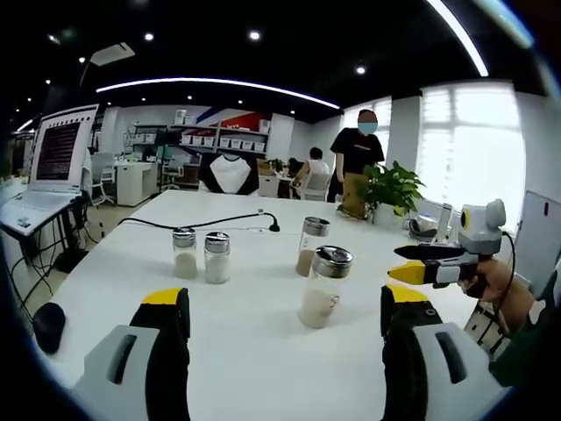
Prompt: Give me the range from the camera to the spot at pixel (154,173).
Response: 318.3cm

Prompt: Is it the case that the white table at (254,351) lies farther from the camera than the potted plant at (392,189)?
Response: No

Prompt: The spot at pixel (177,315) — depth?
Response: 7.0cm

